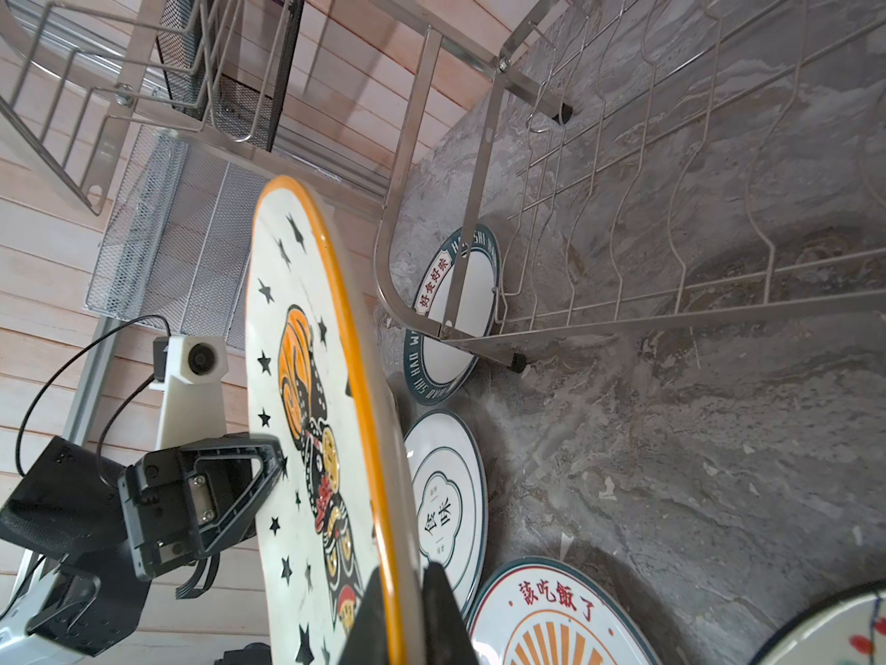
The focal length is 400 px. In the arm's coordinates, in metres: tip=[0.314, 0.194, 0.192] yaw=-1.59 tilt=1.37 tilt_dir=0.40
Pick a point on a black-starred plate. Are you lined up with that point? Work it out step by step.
Black-starred plate: pixel (310, 343)
Spot straight below the gripper: (792, 630)
Gap right in the picture ≈ -0.022 m
Gap up in the picture ≈ 0.075 m
Picture right, in the arm's axes = (cos(yaw), sin(yaw)) = (cos(-1.59), sin(-1.59)) = (-0.019, -1.000)
Picture up, in the arm's axes = (-sin(yaw), cos(yaw)) = (1.000, -0.019)
Move = gap right × picture right + gap up × picture up = -0.022 × (-0.019, -1.000) + 0.075 × (1.000, -0.019) = (0.075, 0.021) m
Goal = tip + move = (0.314, 0.194) + (0.075, 0.021) = (0.389, 0.215) m
Distance to move = √(0.075² + 0.021²) = 0.078 m
Lined up (within 0.02 m)? 0.078 ≥ 0.02, so no
